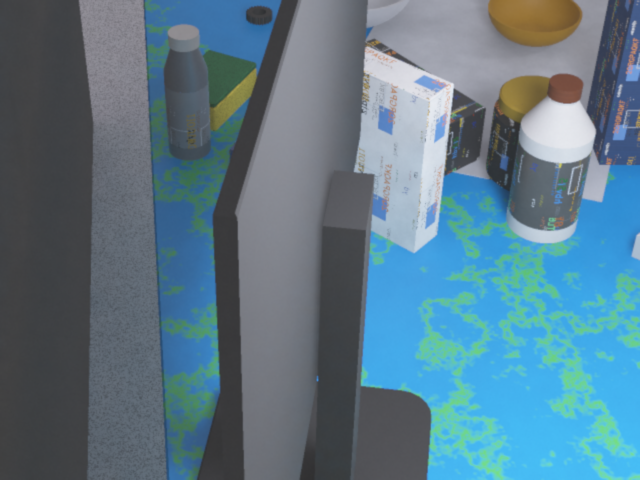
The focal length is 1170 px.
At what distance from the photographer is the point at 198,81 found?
114.4cm

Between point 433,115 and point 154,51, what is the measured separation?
0.476m

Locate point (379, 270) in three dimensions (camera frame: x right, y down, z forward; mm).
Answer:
(54, 28, 1072)

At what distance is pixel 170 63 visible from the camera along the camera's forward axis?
1.137 metres

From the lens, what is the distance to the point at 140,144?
2.303 meters

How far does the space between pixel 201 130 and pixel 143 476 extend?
67.5 centimetres

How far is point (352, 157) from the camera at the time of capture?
35.76 inches

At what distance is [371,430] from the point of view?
91.0cm

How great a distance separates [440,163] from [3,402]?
0.429m

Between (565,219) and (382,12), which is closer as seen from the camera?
(565,219)

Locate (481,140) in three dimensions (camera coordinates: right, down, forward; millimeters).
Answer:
(164, -101, 1194)

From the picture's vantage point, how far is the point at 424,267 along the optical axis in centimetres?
107.7

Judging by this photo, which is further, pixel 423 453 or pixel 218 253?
pixel 423 453

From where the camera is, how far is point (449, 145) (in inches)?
45.76

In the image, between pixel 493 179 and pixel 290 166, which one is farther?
pixel 493 179

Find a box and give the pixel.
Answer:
(404, 147)

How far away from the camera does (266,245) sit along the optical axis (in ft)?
1.446

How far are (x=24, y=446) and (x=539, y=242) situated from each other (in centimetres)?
51.0

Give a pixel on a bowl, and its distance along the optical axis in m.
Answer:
[535, 20], 1.431 m
